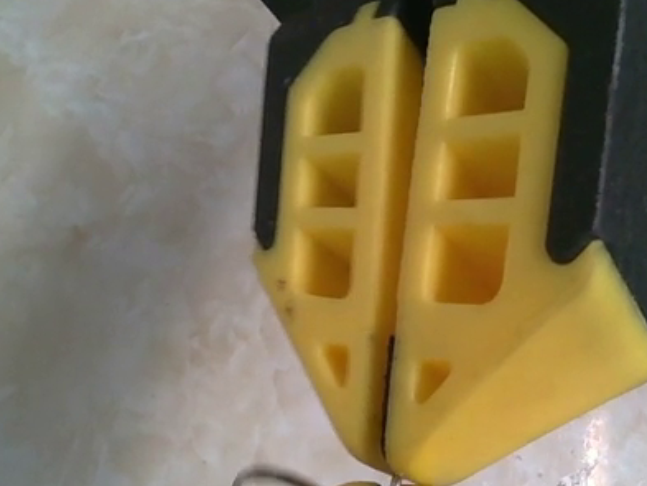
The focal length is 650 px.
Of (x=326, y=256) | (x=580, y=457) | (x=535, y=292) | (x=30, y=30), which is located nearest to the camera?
(x=535, y=292)

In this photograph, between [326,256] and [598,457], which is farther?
[598,457]

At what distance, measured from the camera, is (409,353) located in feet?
0.270

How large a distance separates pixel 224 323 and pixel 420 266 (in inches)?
9.48

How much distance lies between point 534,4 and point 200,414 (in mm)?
250

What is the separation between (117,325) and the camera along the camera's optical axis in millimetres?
311

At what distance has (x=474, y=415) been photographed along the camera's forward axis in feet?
0.260

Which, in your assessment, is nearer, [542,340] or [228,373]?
[542,340]

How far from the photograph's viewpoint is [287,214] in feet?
0.326

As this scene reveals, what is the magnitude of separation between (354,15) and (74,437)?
24.5cm

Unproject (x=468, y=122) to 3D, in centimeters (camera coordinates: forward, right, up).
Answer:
(8.1, 1.8, 1.5)

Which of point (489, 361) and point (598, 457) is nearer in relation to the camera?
point (489, 361)

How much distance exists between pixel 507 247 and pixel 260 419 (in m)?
0.233

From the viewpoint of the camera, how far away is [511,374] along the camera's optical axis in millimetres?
76

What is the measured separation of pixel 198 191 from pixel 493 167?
0.288 metres

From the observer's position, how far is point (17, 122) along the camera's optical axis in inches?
14.74

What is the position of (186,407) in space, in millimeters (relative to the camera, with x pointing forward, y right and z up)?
(291, -61, -74)

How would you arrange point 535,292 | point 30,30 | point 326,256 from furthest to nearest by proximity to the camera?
point 30,30 > point 326,256 > point 535,292

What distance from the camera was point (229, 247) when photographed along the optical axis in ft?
1.105

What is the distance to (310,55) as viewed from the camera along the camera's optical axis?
0.333 feet

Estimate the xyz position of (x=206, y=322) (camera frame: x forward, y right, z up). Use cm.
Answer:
(31.4, -5.5, -3.8)

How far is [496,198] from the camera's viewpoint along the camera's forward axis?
7.7 cm

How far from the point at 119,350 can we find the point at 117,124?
0.138 meters
